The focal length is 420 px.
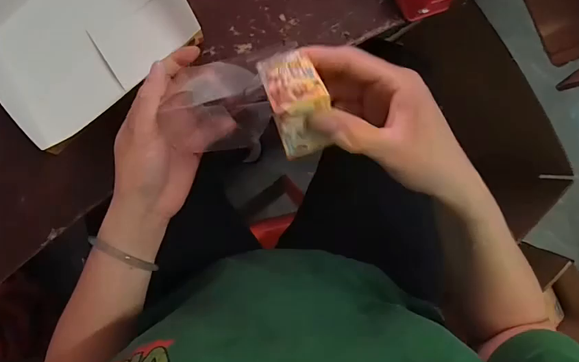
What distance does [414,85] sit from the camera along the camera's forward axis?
26.9 centimetres

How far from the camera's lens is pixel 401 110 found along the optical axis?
0.265m

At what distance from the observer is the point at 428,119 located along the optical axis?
26.9 centimetres

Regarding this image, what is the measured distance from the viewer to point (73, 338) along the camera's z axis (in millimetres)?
317

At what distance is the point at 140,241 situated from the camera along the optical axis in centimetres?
32.7

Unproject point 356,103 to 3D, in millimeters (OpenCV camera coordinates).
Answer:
(50, -58, 308)

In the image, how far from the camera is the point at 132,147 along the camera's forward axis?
30.2cm

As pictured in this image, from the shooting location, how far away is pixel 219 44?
43.5 centimetres

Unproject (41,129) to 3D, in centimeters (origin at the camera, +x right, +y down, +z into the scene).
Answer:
(-25.8, -6.1, 38.6)

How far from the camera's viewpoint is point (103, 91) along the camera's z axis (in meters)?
0.404

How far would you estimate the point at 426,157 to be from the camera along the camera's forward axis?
267 millimetres

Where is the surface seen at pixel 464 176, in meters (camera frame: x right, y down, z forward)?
(0.124, -0.006, 0.282)
